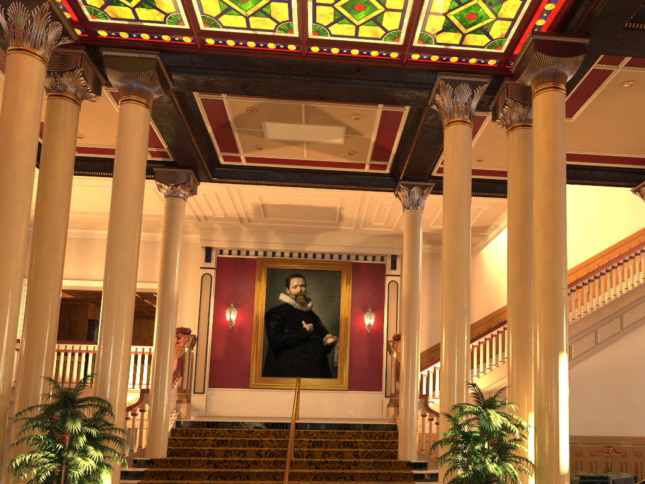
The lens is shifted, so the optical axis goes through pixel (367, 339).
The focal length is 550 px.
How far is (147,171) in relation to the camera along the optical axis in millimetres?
9990

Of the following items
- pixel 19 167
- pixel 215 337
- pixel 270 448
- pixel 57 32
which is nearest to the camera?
pixel 19 167

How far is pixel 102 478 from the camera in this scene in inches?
214

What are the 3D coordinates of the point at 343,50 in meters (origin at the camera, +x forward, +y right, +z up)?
(6.73, -0.32, 3.55)

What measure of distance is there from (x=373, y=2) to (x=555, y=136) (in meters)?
2.46

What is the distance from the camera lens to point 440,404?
21.2ft

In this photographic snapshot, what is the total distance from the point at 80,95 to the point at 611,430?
10809 millimetres

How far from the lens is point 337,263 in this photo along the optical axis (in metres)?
14.7

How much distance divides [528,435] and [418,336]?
3654 millimetres

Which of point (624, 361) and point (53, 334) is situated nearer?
point (53, 334)

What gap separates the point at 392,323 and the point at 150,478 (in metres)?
7.63

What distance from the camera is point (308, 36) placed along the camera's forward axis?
6.49 m

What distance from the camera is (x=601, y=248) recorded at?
1570 centimetres

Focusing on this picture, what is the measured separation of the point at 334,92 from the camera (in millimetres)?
7123

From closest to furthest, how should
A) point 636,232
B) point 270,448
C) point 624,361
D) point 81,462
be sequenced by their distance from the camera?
point 81,462 < point 270,448 < point 624,361 < point 636,232

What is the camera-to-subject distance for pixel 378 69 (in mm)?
6962

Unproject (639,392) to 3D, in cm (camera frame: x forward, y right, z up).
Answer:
(1135, 570, -110)

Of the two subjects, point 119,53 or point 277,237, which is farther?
point 277,237

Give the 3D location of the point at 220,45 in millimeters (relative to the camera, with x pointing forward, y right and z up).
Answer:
(6678, -1817, 3582)

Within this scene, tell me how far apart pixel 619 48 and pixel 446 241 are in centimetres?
282

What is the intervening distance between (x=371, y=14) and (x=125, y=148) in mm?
3163

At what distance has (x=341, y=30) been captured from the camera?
20.9 feet

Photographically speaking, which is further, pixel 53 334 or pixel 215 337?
pixel 215 337
